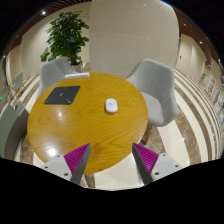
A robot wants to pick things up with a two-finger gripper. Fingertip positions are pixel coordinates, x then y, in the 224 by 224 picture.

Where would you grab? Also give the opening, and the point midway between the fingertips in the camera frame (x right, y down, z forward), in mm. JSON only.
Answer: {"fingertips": [[104, 107], [118, 107]], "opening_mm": 80, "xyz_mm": [-4, -25, 473]}

